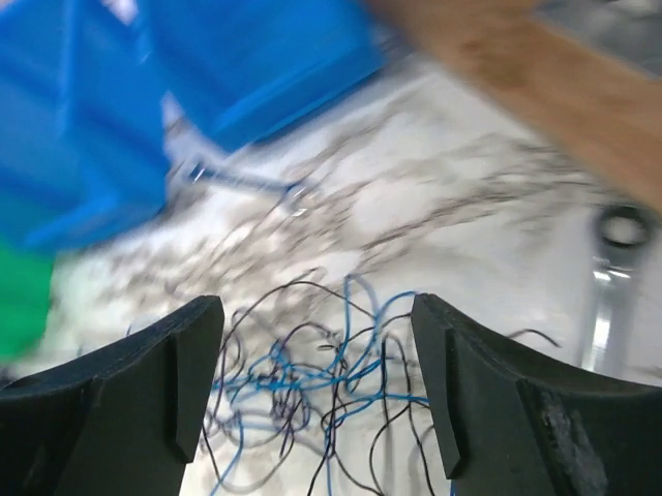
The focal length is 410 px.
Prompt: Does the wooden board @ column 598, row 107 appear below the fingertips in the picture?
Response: no

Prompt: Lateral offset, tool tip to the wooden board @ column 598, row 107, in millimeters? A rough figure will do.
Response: right by 171 mm

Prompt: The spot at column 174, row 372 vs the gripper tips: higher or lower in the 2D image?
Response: lower

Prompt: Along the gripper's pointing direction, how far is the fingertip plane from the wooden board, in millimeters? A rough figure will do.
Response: 145 mm

